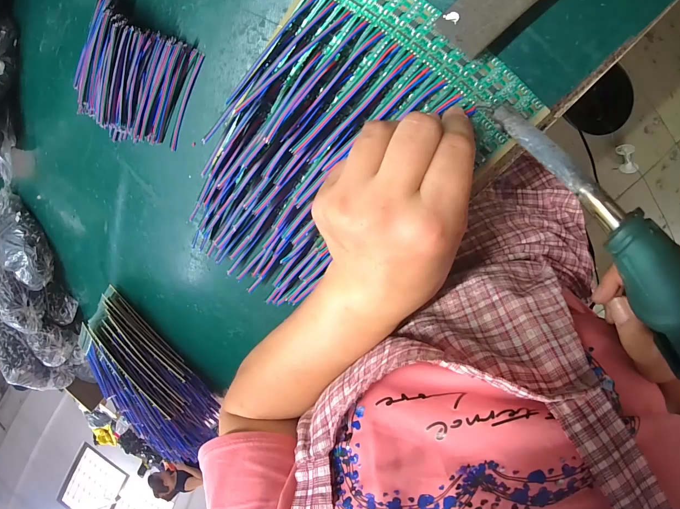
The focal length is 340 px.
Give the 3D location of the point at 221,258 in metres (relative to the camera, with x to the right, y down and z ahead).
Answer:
(-0.119, 0.004, 0.321)

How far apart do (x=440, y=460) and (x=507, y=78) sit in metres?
0.228

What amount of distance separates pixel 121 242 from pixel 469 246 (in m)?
0.441

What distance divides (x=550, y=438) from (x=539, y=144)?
15.7 centimetres

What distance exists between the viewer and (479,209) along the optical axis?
30.7 centimetres

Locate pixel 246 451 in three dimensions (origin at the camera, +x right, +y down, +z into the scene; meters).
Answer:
(-0.079, 0.155, 0.227)

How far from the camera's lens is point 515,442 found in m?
0.146

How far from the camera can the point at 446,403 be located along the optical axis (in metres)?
0.183

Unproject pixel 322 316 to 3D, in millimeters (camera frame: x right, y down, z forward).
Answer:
(-12, 41, 220)

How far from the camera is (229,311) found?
0.388 meters

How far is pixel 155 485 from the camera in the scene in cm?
173.4

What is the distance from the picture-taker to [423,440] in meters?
0.176

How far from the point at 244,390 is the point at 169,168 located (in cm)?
21.6

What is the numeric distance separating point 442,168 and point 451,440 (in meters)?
0.151

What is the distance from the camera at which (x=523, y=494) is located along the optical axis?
4.62 inches

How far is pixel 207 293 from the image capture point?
37.8 centimetres

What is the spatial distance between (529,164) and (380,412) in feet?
0.959

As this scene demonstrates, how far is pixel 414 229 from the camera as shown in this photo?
140 mm
